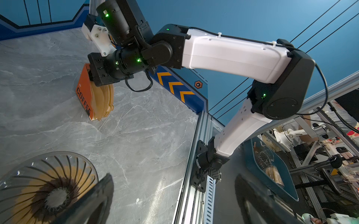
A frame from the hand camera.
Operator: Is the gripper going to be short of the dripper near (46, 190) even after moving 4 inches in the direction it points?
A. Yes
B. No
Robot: B
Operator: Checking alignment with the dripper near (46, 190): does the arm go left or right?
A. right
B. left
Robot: B
